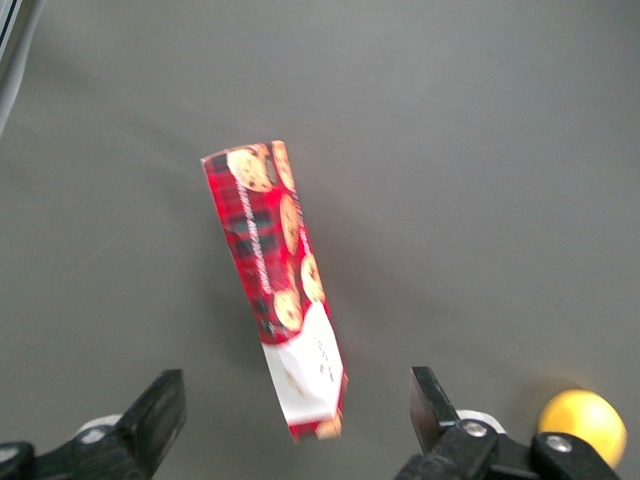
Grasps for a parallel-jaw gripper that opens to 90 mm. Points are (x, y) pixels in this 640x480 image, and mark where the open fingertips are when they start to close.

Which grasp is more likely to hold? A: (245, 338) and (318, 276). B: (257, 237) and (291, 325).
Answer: A

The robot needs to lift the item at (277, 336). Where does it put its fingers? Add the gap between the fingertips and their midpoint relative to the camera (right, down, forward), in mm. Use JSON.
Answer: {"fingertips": [[230, 295], [320, 268]], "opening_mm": 78, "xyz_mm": [-39, 30, 313]}

